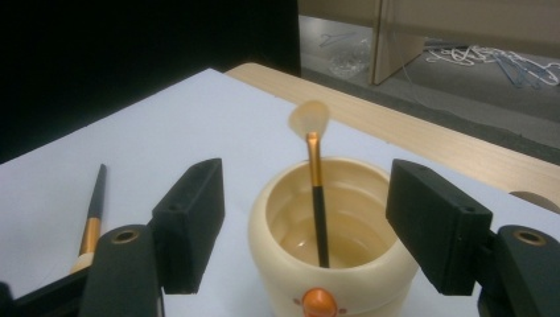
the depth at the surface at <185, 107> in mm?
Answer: About 472 mm.
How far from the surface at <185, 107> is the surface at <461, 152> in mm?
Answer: About 406 mm.
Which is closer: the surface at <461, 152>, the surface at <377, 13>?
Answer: The surface at <461, 152>.
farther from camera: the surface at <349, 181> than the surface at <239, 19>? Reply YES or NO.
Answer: NO.
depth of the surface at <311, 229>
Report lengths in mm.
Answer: About 235 mm.
